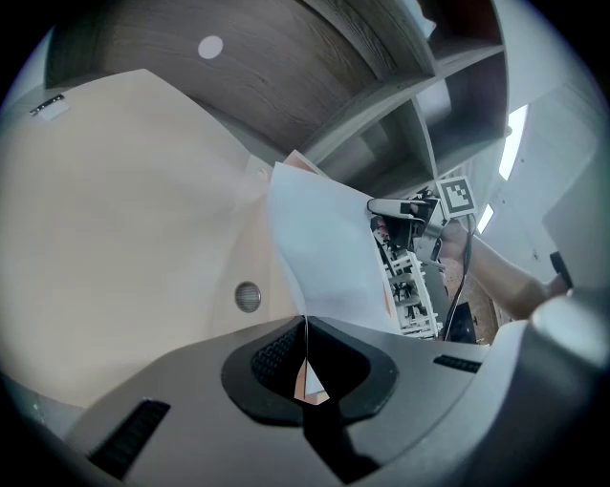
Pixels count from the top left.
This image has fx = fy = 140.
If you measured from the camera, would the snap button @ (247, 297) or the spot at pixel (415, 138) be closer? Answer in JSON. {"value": "snap button @ (247, 297)"}
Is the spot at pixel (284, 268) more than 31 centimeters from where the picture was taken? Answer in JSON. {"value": false}
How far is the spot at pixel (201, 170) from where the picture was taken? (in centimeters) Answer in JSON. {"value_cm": 13.0}
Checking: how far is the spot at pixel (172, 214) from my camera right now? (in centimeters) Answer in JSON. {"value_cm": 9.5}
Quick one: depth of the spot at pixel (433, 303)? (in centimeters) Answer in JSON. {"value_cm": 151.1}
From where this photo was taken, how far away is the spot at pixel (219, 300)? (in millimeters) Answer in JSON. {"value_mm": 103}
